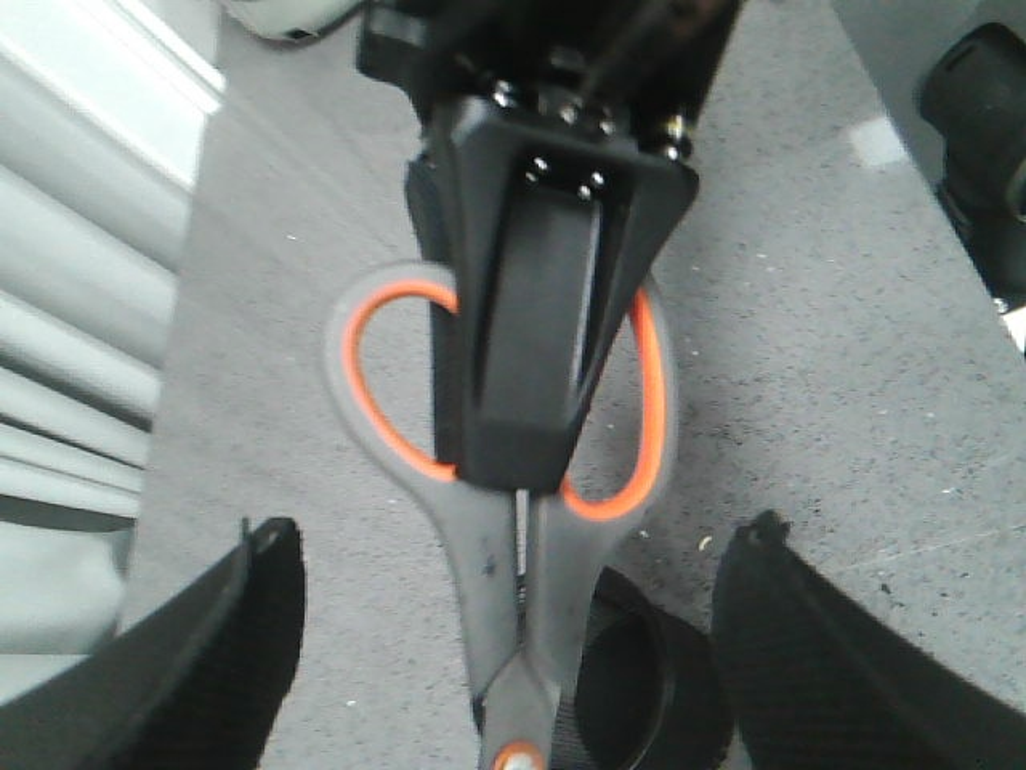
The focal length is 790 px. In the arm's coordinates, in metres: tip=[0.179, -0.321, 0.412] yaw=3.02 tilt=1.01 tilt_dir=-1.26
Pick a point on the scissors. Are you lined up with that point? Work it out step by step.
Scissors: pixel (521, 642)
Where the gripper would land if it went straight down: (876, 737)
Gap right in the picture ≈ -0.029 m
Gap up in the picture ≈ 0.001 m
Picture right, in the arm's axes = (cos(yaw), sin(yaw)) = (cos(3.02), sin(3.02)) = (-0.993, 0.121)
Picture up, in the arm's axes = (-sin(yaw), cos(yaw)) = (-0.121, -0.993)
Move = gap right * picture right + gap up * picture up = -0.029 * (-0.993, 0.121) + 0.001 * (-0.121, -0.993) = (0.029, -0.005) m
Target = tip + move = (0.179, -0.321) + (0.029, -0.005) = (0.208, -0.326) m
Length of the move = sqrt(0.029^2 + (-0.005)^2) = 0.029 m
Lined up (within 0.02 m)? 0.029 >= 0.02, so no
